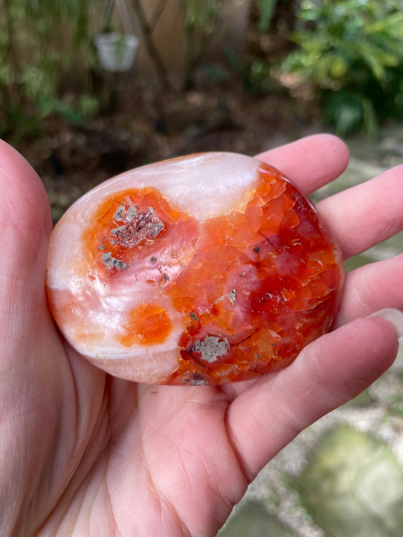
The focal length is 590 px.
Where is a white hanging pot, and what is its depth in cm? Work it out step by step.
Location: (116, 51)
Endpoints: (95, 42), (134, 58)
Size in the image = sqrt((134 - 95)^2 + (58 - 42)^2) = 42 px
Physical size: about 18.0 cm
Distance = focal length * physical size / size in the image = 590 * 18.0 / 42 = 252.9 cm
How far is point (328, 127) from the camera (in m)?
2.83
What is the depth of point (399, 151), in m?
2.68
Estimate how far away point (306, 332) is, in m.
1.21
